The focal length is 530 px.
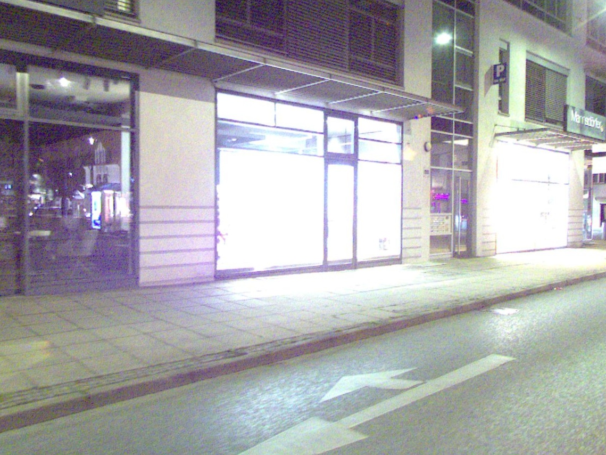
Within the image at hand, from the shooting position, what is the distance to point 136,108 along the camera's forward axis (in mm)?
8414

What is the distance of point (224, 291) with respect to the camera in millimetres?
8576

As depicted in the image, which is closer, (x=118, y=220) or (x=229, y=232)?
(x=229, y=232)

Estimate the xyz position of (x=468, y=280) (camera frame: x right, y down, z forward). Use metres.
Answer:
(3.25, 1.01, 11.14)

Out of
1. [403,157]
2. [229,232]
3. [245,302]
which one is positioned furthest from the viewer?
[403,157]

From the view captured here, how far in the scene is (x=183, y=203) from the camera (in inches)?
363

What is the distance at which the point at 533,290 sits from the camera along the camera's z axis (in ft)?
35.0

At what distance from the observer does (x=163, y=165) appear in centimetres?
890

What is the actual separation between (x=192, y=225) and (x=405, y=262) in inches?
261

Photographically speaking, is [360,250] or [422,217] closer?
[360,250]

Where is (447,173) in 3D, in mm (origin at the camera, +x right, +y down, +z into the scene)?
(4537, -1646, 17710)

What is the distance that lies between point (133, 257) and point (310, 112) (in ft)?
17.4

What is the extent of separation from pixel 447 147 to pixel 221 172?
371 inches

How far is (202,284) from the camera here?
9101 mm

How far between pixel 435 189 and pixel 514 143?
4636mm

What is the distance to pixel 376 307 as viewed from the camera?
7900 millimetres

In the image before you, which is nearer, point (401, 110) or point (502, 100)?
point (401, 110)

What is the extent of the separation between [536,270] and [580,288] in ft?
6.70

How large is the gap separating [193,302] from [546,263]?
35.6 feet

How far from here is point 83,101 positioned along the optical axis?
10449 millimetres

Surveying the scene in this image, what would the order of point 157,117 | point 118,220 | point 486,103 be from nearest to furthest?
point 157,117
point 118,220
point 486,103

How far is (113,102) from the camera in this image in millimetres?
11095

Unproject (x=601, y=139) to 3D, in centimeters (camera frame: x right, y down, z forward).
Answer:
(1032, -298, 2014)
